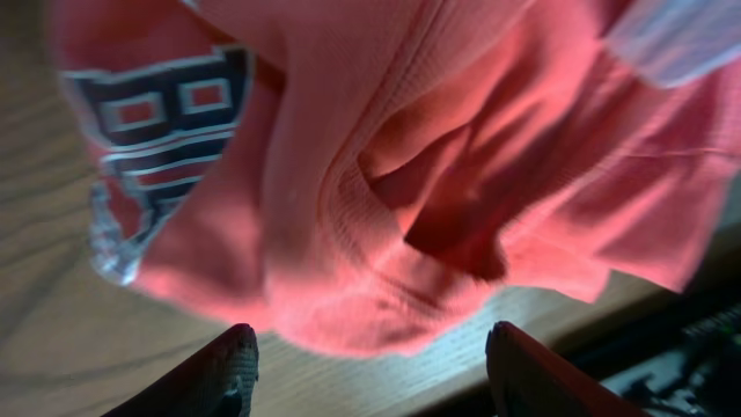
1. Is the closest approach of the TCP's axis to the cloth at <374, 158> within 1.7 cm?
No.
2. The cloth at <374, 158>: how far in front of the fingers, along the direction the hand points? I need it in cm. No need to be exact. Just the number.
4
